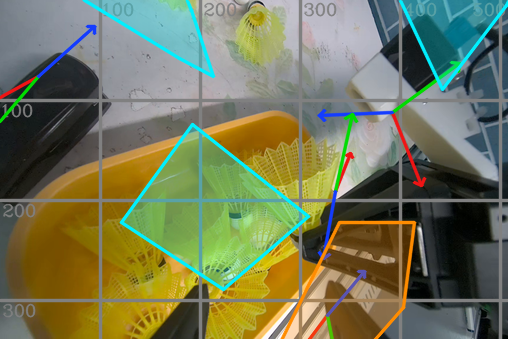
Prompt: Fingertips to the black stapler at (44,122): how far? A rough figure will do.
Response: 171 mm

